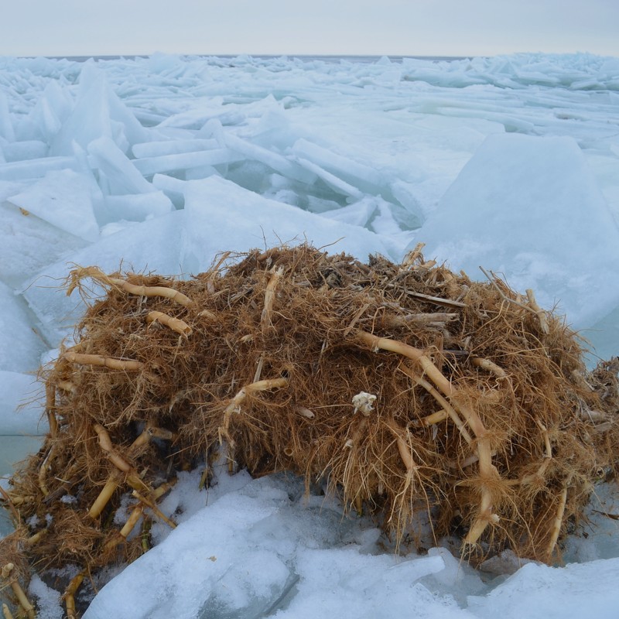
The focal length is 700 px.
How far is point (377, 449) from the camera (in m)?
0.790
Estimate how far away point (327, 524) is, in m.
0.863
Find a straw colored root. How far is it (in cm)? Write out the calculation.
Pixel: (470, 422)
Endpoints: (401, 341), (497, 521)
Size in the image = √((497 − 401)² + (521 − 341)²) = 204 px
Actual size ≈ 22.2 cm
Distance = focal length × actual size / size in the image = 700 × 22.2 / 204 = 76.2 cm
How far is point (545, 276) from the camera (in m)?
1.269
